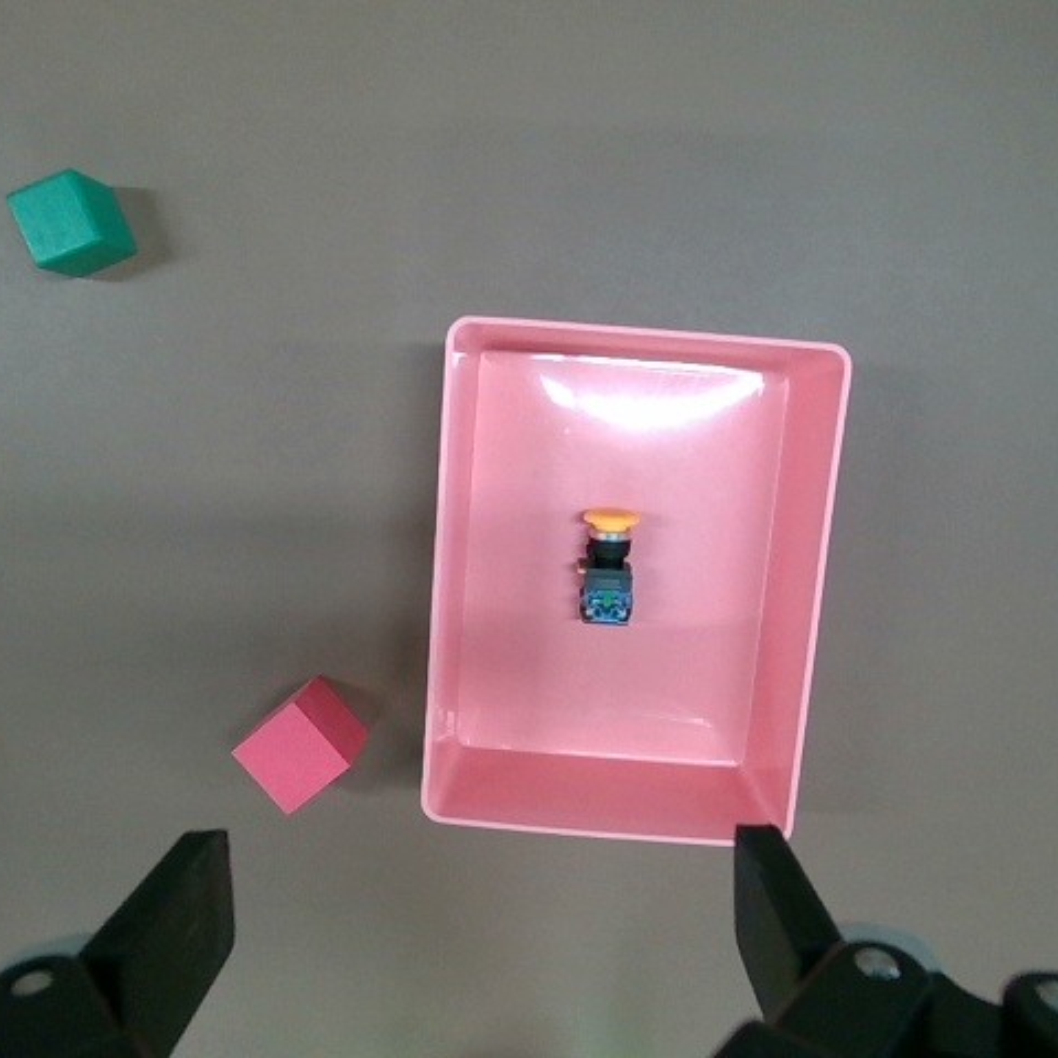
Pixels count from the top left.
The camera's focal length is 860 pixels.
The width across the green cube at (x=67, y=214) works out to 6.4 centimetres.
Comparing the green cube at (x=67, y=214) with the pink rectangular plastic bin at (x=655, y=728), the nearer to the camera is the green cube.
